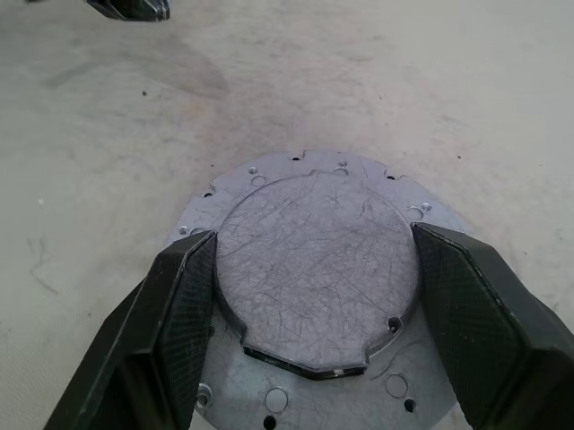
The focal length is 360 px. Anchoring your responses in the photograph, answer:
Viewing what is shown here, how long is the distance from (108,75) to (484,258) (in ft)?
0.753

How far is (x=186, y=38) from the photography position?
25.0cm

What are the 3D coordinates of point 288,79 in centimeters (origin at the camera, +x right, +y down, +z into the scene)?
(0.4, -8.6, 22.3)

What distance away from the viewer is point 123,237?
0.147 m

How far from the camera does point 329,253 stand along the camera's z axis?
0.320 feet

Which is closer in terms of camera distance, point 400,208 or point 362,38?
point 400,208

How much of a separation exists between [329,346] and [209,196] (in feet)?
0.207

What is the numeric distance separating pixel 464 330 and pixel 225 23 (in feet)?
0.879

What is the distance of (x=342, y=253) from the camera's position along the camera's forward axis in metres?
0.097

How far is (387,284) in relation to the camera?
0.299ft

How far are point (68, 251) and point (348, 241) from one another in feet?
0.372

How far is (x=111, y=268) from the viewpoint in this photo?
138mm

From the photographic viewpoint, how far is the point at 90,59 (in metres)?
0.229

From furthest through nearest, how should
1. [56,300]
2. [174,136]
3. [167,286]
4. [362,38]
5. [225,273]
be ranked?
1. [362,38]
2. [174,136]
3. [56,300]
4. [225,273]
5. [167,286]

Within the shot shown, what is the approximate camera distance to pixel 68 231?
0.486 ft

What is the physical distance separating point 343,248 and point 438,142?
12.2cm

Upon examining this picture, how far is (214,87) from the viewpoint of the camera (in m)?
0.214

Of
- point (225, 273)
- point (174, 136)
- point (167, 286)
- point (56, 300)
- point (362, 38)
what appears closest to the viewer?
point (167, 286)

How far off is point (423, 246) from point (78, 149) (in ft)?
0.554

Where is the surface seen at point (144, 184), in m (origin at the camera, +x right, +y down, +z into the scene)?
(-0.064, -0.015, 0.165)

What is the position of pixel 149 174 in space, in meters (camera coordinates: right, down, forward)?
(-0.063, -0.020, 0.169)

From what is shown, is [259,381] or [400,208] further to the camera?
[400,208]

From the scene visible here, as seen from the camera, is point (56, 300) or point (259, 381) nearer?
point (259, 381)
